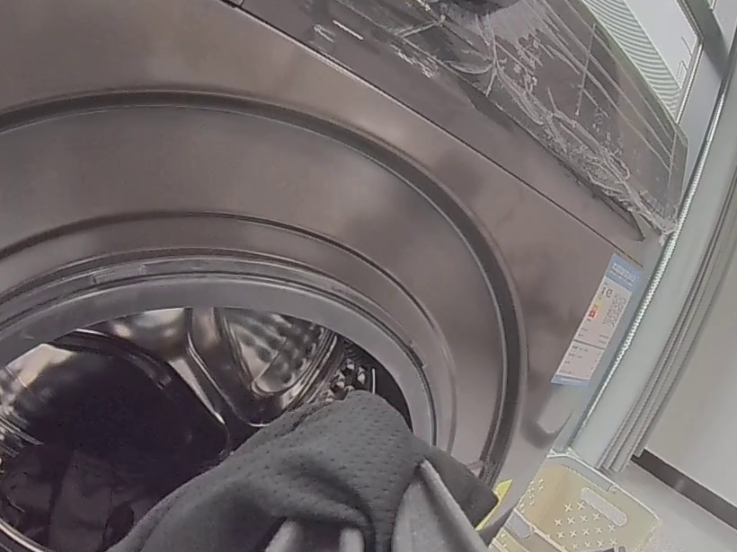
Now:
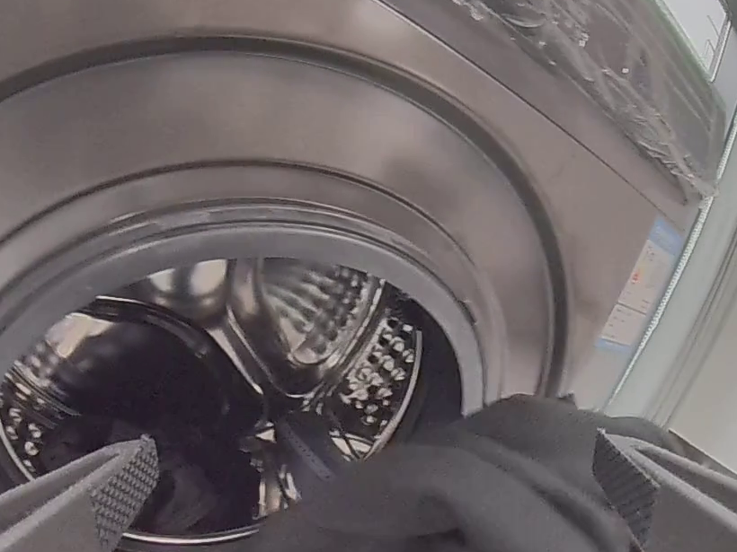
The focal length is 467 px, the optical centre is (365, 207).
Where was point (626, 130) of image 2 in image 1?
[579, 171]
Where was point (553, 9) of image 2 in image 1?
[500, 54]
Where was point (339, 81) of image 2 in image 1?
[279, 132]
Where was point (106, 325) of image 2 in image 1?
[68, 354]
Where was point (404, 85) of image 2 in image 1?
[346, 136]
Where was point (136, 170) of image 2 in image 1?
[78, 221]
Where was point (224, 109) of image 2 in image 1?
[164, 162]
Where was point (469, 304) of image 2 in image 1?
[416, 349]
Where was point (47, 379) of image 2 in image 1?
[9, 406]
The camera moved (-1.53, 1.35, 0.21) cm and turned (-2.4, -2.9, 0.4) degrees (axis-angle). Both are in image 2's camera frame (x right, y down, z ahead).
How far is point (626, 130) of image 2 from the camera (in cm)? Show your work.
Match in image 1: (579, 171)
Lens distortion: too large to triangulate
Depth: about 26.6 cm
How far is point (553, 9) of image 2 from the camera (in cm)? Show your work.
Match in image 1: (500, 54)
Lens distortion: too large to triangulate
Depth: about 20.9 cm
